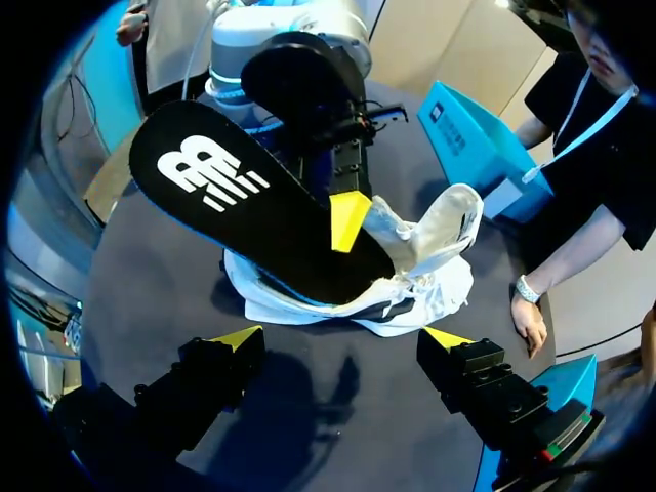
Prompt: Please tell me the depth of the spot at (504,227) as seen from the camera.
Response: 16 in.

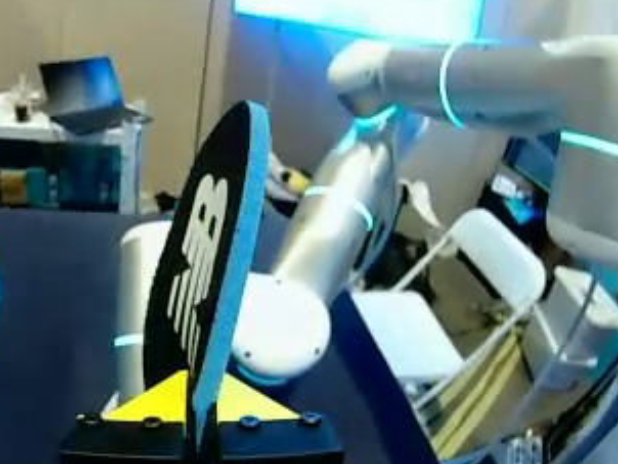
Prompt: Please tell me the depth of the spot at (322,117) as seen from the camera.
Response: 85 in.

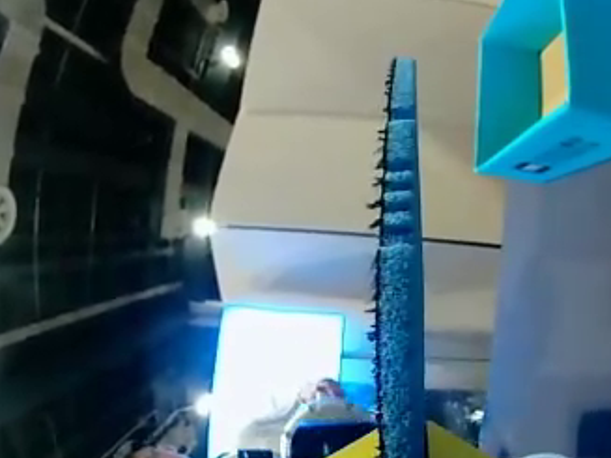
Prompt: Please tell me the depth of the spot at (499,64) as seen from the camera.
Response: 26 in.

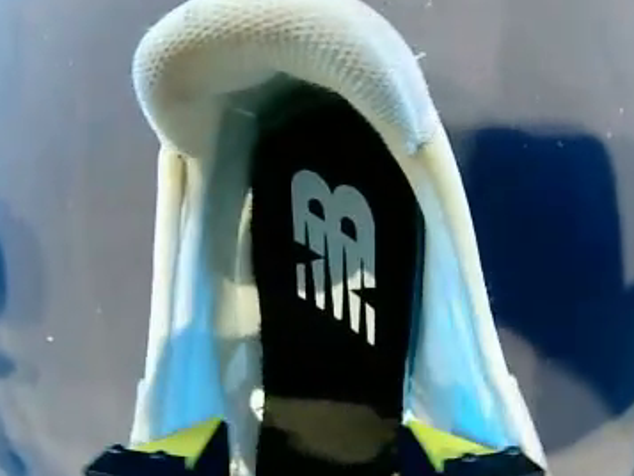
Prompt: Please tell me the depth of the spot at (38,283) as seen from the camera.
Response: 7 in.

